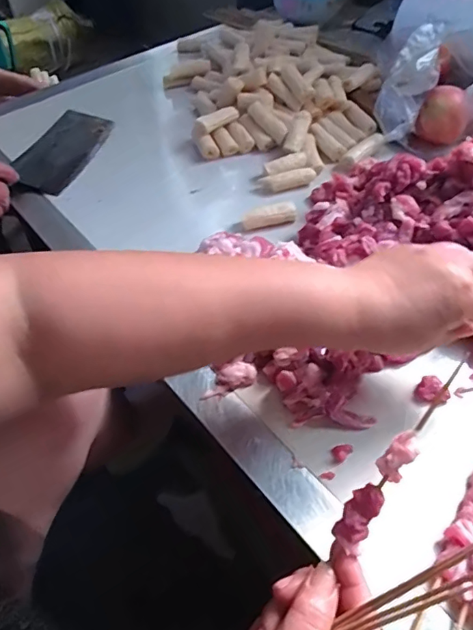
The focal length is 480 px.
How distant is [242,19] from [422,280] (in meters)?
0.766

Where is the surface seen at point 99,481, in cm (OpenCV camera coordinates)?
(-23.8, 28.8, 84.3)

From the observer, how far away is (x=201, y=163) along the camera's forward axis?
60.9 cm

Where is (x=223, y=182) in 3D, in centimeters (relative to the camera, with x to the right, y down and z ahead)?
(-1.7, -17.2, 62.3)

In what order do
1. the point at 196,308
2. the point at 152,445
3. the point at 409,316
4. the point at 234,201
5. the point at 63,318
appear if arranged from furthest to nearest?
the point at 152,445 → the point at 234,201 → the point at 409,316 → the point at 196,308 → the point at 63,318

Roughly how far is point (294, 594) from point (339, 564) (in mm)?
32

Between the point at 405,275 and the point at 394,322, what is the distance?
3.4 centimetres

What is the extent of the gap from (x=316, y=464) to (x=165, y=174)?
1.399 ft

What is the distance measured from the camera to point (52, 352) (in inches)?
10.31

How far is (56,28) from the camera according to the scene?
5.151ft

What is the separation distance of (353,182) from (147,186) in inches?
10.55

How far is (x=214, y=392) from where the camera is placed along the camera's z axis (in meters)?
0.402

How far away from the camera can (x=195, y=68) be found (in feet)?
2.308

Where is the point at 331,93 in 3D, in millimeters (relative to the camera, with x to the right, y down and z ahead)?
(124, -288, 626)

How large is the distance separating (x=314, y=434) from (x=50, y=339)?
0.217 m

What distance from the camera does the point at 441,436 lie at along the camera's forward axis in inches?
15.42

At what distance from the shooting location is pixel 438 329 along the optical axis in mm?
327

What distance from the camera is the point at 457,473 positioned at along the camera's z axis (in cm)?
37.6

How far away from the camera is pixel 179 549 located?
825 millimetres

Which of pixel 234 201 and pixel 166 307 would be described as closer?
pixel 166 307

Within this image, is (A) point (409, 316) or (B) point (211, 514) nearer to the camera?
(A) point (409, 316)

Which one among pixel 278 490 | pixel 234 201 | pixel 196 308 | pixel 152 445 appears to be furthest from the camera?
pixel 152 445

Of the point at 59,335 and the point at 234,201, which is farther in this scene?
the point at 234,201
